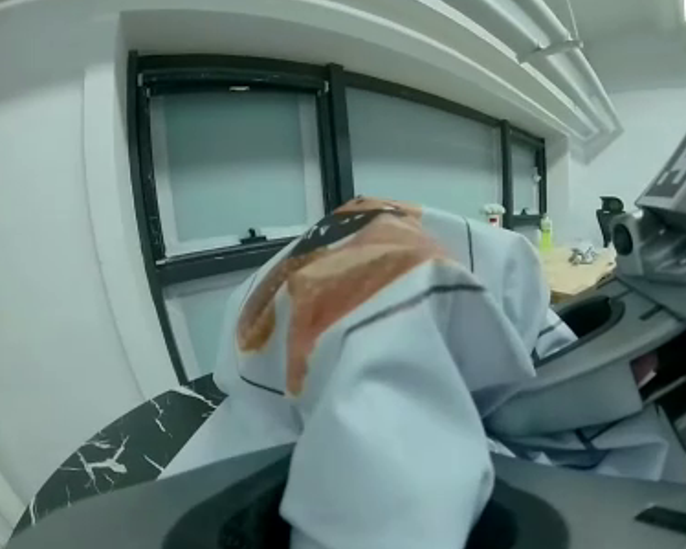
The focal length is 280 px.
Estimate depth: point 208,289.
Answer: About 1.13 m.
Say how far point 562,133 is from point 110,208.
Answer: Somewhere around 3.53 m.
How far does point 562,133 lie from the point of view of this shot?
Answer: I'd estimate 2.24 m.
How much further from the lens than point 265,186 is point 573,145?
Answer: The gap is 1.21 m.
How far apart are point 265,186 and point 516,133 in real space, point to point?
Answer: That's roughly 2.31 m.
